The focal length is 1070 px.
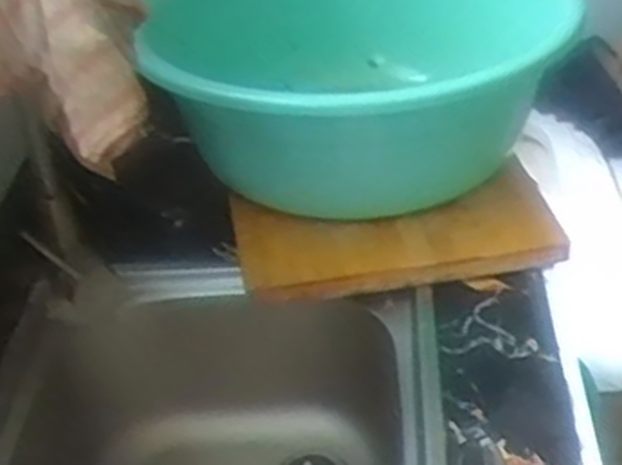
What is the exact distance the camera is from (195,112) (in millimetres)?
960

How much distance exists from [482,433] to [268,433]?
31.0 centimetres

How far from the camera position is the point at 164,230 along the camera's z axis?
111.0cm

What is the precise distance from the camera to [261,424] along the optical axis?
1037 mm

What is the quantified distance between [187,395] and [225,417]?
43 mm

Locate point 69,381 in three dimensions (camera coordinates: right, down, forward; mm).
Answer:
(-215, 133, 963)

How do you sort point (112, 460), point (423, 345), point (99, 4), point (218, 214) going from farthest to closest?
1. point (218, 214)
2. point (112, 460)
3. point (423, 345)
4. point (99, 4)

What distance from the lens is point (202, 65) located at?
1.275 meters

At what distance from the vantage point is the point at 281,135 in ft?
3.099

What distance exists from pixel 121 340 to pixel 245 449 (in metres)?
0.166

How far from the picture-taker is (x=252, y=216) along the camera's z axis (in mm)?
1052

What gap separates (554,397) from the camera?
0.815m

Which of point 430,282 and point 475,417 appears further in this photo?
point 430,282

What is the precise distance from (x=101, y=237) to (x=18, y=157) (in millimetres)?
232

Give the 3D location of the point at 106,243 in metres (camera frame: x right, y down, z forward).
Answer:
(-0.202, 0.011, 1.074)

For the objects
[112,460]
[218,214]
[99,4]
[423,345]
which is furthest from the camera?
[218,214]

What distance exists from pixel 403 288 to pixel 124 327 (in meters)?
0.255

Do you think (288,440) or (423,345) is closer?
(423,345)

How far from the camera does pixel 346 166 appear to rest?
0.973 m

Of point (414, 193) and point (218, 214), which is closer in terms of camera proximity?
point (414, 193)

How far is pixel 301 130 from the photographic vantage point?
93.2 cm

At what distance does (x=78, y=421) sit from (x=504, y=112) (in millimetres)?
475

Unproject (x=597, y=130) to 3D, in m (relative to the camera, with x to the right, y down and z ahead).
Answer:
(0.684, -0.245, 2.517)
